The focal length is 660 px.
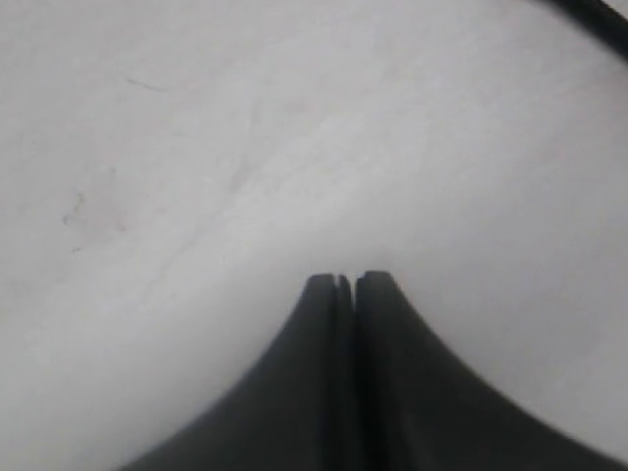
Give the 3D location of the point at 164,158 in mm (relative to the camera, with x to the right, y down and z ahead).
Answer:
(-39, -20, 171)

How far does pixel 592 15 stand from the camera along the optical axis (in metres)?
0.173

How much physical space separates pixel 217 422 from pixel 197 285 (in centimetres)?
9.7

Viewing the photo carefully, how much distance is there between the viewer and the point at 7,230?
0.170 m

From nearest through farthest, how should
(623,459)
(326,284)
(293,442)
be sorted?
(293,442) → (326,284) → (623,459)

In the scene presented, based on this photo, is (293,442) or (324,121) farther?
(324,121)

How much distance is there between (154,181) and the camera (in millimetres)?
171

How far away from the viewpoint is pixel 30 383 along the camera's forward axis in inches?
6.54

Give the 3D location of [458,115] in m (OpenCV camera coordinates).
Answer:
(0.038, -0.032, 0.171)

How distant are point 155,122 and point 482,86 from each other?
8.7 cm

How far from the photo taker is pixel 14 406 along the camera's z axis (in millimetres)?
166

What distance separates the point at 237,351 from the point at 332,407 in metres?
0.093

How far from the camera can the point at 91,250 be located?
169 mm

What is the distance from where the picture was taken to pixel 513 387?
16.3cm

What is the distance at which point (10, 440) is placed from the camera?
165 mm

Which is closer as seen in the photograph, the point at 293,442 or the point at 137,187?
the point at 293,442

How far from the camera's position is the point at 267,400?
0.077 meters

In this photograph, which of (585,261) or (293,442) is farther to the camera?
(585,261)

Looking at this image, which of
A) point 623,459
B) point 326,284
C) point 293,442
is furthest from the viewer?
point 623,459

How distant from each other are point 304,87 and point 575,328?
0.092 meters

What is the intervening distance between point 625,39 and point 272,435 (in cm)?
15.3

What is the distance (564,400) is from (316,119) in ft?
0.305

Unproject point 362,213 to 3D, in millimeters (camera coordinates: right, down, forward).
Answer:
(12, -6, 169)
